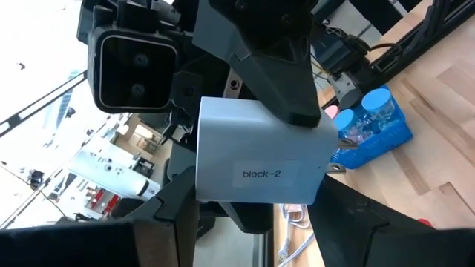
TCP vertical move in camera frame for the white charger at (263, 156): Up.
